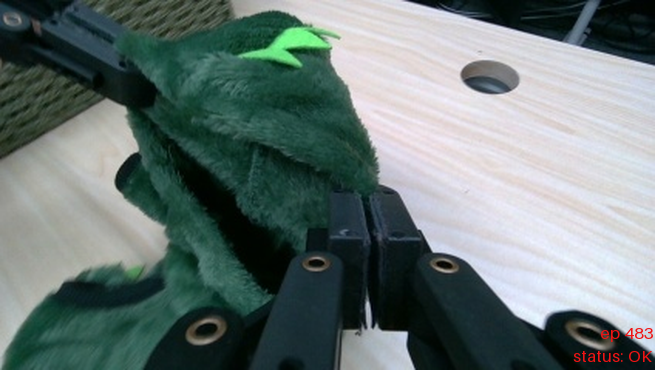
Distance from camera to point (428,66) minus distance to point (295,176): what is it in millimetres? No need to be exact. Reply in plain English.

Just about 214 mm.

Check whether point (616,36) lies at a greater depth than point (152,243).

yes

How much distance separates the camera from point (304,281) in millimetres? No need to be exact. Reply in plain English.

It's about 61 mm away.

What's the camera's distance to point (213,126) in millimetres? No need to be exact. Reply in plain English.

Close to 120 mm.

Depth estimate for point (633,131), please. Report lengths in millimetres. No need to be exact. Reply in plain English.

Around 249 mm.

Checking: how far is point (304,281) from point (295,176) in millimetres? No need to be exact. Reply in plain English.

Just about 47 mm.

